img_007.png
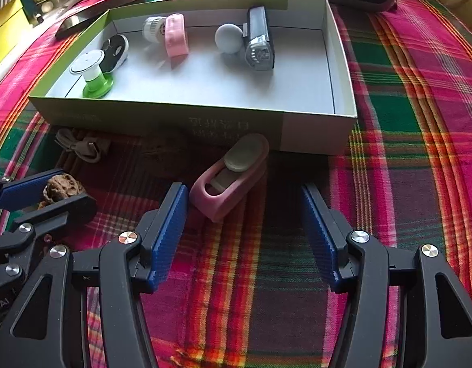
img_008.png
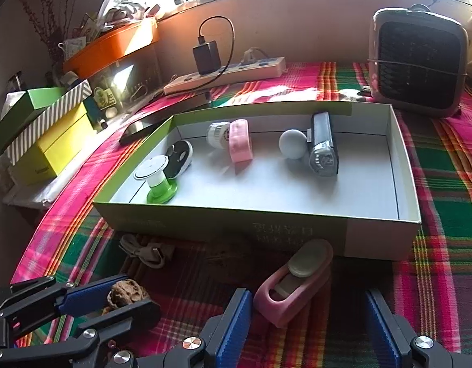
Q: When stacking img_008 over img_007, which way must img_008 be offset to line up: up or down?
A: up
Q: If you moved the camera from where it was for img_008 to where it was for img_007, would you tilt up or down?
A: down
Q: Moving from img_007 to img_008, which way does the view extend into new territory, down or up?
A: up
